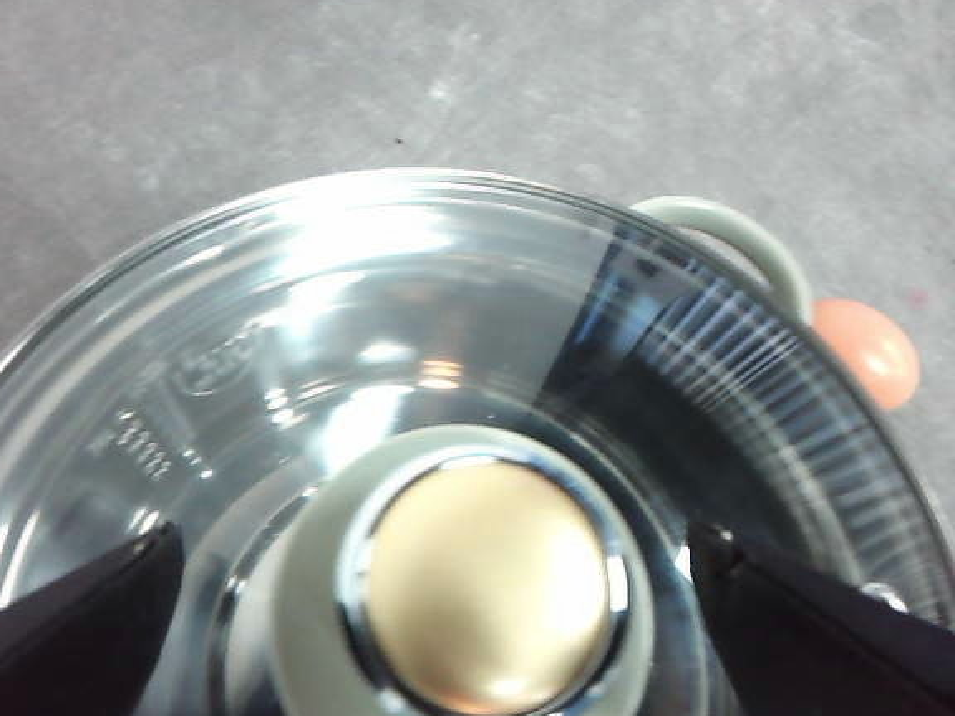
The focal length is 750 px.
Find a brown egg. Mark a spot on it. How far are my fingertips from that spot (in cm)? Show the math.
Where the fingertips would meet: at (436, 542), depth ≈ 13.3 cm
Brown egg: at (867, 340), depth ≈ 32.8 cm
Ahead = object depth - fingertip depth = 32.8 - 13.3 = 19.5 cm
Right of the fingertips ≈ 18.7 cm
Down from the fingertips ≈ -4.9 cm
Straight-line distance = √(ahead² + right² + down²) = √(19.5² + 18.7² + (-4.9)²) = 27.5 cm
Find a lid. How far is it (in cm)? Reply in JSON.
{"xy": [319, 319], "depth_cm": 22.3}
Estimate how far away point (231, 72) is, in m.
0.395
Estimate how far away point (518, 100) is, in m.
0.406
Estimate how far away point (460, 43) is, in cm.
41.8
